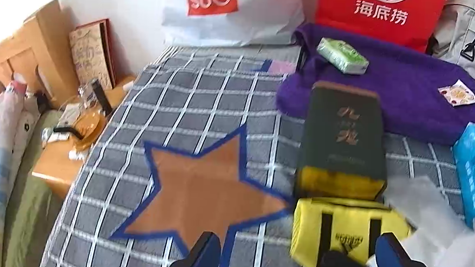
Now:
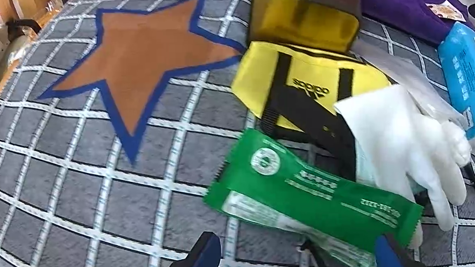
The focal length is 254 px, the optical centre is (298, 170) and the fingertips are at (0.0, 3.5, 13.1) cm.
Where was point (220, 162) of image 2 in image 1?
out of view
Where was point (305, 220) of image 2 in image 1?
out of view
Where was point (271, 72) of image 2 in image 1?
[318, 234]
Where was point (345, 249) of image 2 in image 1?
out of view
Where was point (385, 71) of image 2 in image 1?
[406, 214]
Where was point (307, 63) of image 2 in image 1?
[345, 217]
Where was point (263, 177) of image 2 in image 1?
out of view
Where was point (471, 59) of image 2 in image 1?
out of view
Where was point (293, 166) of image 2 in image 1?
out of view
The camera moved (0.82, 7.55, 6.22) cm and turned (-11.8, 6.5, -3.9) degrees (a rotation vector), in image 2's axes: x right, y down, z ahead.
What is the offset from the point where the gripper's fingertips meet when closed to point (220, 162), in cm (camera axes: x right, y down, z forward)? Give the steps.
Same point in image 1: out of view, so can't triangulate
Estimated depth ≈ 14.8 cm
Right of the camera ≈ -4.7 cm
Down from the camera ≈ -0.5 cm
From the fingertips = (right, down, depth) - fingertips = (-4.7, -0.5, 14.8) - (0.0, 3.5, 13.1) = (-4.7, -4.0, 1.7) cm
Between the fingers? no
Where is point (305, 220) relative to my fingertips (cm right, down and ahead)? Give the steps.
Same point in image 1: out of view, so can't triangulate
Estimated depth ≈ 13.9 cm
Right of the camera = (x - centre x) * depth / focal length = (305 - 298) * 13.9 / 254 = 0.4 cm
Down from the camera = (y - centre y) * depth / focal length = (220 - 170) * 13.9 / 254 = 2.7 cm
From the fingertips = (right, down, depth) - fingertips = (0.4, 2.7, 13.9) - (0.0, 3.5, 13.1) = (0.4, -0.8, 0.8) cm
Between the fingers? maybe
